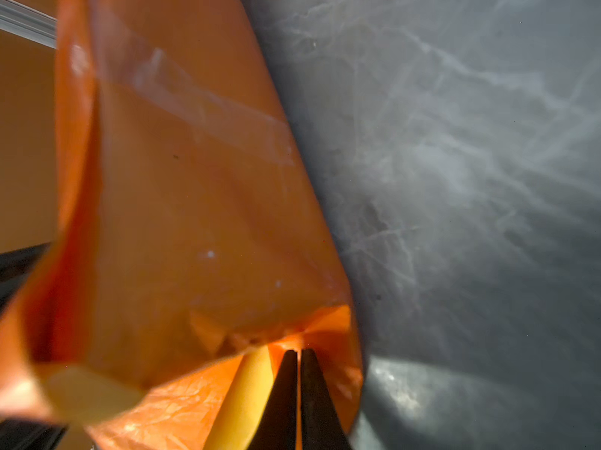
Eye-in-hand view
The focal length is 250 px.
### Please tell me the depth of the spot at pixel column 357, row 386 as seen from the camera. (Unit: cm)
The spot at pixel column 357, row 386 sits about 8.8 centimeters away.

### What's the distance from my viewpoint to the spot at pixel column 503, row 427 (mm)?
Looks like 62 millimeters.

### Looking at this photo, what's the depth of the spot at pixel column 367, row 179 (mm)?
Around 89 millimeters.

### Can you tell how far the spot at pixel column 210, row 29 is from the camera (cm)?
Roughly 8.9 centimeters.

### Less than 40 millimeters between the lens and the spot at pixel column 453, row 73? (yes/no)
no

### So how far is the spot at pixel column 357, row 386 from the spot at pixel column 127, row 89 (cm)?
It comes to 10.8 centimeters.

